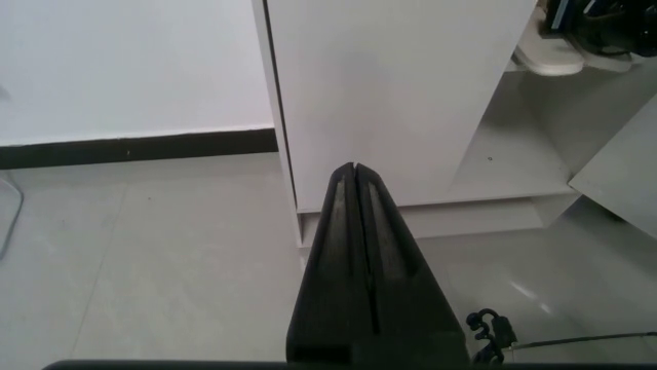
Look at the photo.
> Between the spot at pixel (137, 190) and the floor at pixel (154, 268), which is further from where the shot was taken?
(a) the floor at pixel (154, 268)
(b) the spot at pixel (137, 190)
(b) the spot at pixel (137, 190)
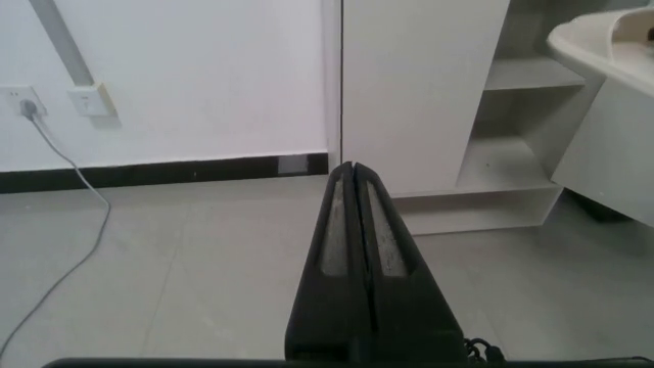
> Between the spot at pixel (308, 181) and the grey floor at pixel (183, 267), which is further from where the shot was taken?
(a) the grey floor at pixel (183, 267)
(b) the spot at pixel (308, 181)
(b) the spot at pixel (308, 181)
